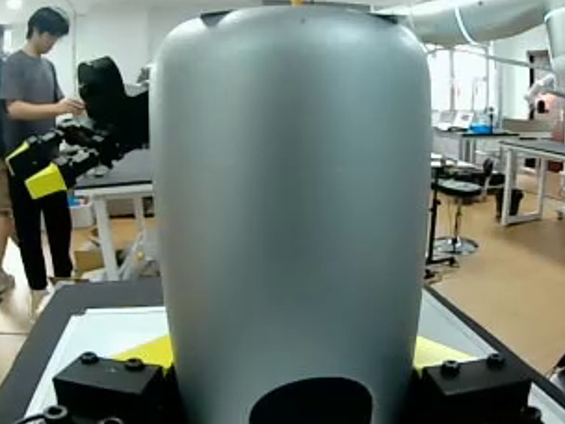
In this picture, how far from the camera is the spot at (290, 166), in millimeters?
65 millimeters or so.

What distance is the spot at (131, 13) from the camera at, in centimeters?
Its depth is about 436.1 centimeters.

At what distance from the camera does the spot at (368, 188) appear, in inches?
Maybe 2.7 inches.

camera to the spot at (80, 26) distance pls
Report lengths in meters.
It's roughly 4.284 meters from the lens.

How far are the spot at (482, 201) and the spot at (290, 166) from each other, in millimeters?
About 4415 millimeters.

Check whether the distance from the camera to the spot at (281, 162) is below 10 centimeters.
Yes

